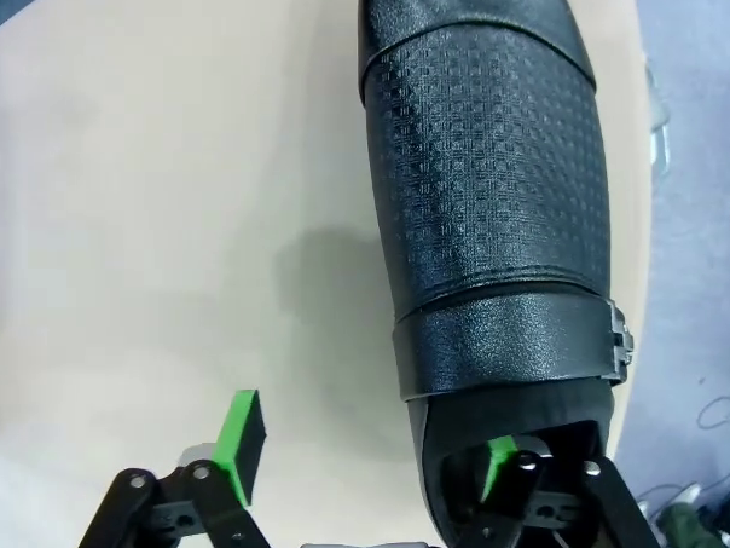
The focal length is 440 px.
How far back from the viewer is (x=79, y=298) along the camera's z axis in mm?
200

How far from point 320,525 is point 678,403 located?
1646 mm

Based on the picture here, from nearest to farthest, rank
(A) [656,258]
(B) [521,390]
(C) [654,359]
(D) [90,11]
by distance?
(B) [521,390] < (D) [90,11] < (A) [656,258] < (C) [654,359]

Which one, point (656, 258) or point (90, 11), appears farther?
point (656, 258)

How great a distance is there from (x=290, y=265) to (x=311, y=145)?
52 millimetres

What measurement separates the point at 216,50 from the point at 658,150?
4.011 feet

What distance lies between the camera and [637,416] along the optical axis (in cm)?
133.8

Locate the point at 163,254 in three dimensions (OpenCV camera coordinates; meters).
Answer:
(-0.093, -0.009, 0.187)

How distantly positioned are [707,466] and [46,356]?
238.3 centimetres

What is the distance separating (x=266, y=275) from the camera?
0.189 meters

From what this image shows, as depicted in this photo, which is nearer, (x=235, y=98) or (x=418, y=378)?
(x=418, y=378)

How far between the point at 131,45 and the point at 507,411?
191mm

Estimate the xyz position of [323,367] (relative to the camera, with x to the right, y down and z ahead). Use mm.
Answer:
(-20, 45, 208)

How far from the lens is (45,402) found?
23.9 centimetres

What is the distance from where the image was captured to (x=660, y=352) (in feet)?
4.018

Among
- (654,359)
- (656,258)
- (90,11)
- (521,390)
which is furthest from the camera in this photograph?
(654,359)

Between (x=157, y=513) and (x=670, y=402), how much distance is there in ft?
5.781

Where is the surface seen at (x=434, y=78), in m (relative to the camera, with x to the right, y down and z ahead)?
(0.019, -0.053, 0.109)

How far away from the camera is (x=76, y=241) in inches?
7.33

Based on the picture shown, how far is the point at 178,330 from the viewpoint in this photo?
0.204m

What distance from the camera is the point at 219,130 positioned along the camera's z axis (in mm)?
163

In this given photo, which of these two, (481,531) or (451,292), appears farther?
(451,292)

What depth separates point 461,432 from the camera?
10.3cm
